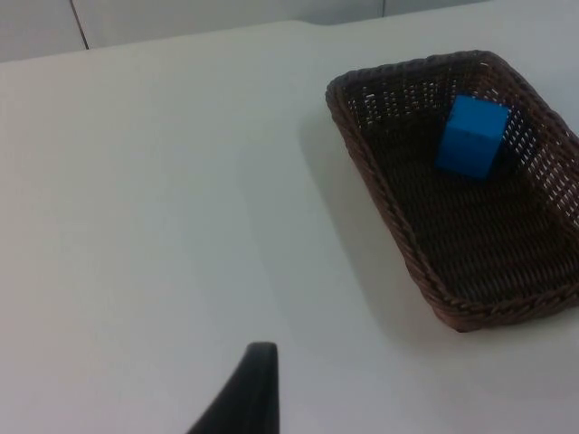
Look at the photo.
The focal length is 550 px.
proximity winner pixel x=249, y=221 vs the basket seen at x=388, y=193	The basket seen at x=388, y=193.
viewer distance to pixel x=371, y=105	55.3cm.
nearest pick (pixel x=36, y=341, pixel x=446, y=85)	Pixel x=36, y=341.
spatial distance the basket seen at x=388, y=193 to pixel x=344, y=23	40.2cm.
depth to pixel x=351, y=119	49.9cm.
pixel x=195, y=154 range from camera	56.8cm.
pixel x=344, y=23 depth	75.5cm.
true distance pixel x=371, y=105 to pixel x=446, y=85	8.2cm.
